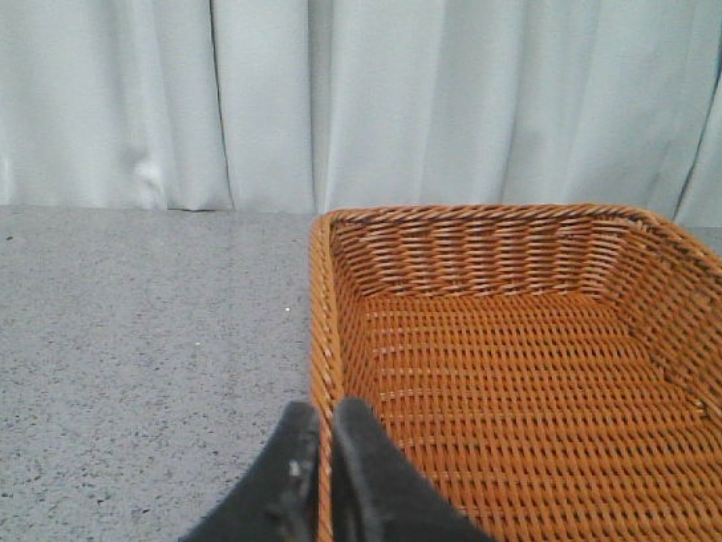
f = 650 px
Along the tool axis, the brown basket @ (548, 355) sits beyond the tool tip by 25.9 centimetres.
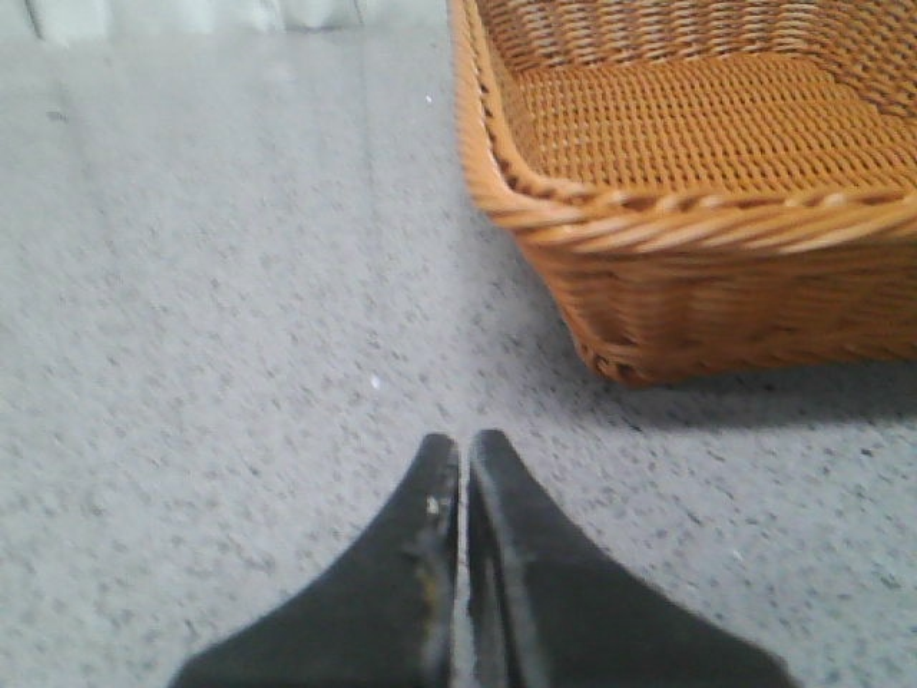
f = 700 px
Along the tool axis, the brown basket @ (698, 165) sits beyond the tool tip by 20.9 centimetres.
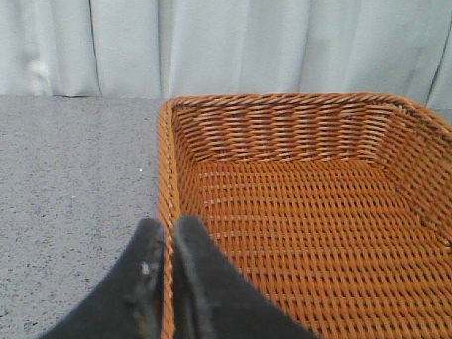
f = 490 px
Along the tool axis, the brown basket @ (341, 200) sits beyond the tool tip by 26.0 centimetres.
